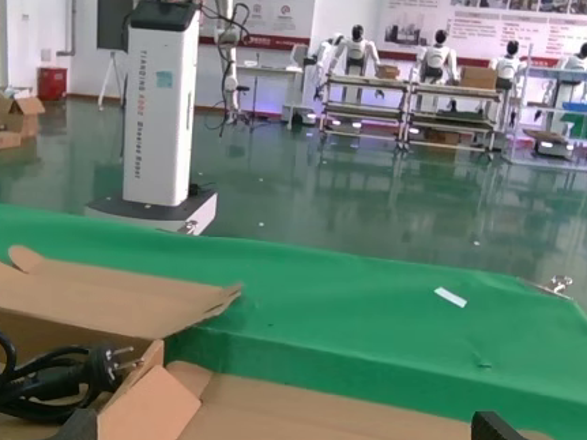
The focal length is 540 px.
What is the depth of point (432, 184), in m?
4.535
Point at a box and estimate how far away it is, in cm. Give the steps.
Location: (476, 76)
Opposite edges: (462, 75), (495, 80)
Size in the image = √((495 - 462)² + (80 - 75)²) = 33 px
Real size ≈ 34.2 cm
Distance = focal length × real size / size in the image = 540 × 34.2 / 33 = 559.6 cm
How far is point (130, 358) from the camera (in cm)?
43.1
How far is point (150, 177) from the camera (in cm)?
261.6
